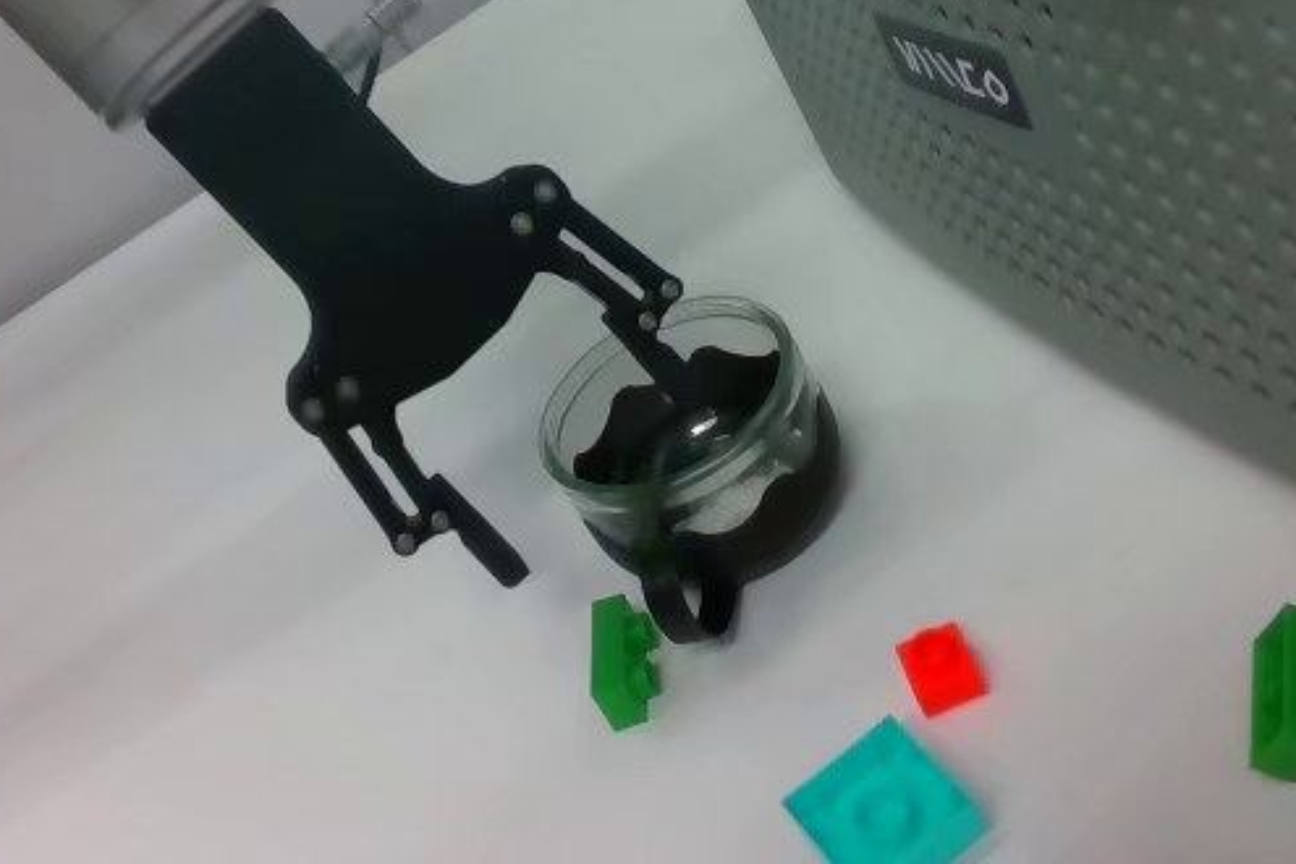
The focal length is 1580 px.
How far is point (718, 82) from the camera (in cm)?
65.9
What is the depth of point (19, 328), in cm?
79.1
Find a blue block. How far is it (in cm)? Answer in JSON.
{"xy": [886, 805], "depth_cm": 34.7}
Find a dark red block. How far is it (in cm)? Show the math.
Location: (943, 674)
Endpoints: (927, 632), (957, 704)
Span in the image = sqrt((957 - 927)**2 + (704 - 632)**2) = 78 px
True span ~ 1.7 cm
Depth = focal length * true span / span in the image = 1580 * 1.7 / 78 = 34.4 cm
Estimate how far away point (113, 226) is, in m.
0.822
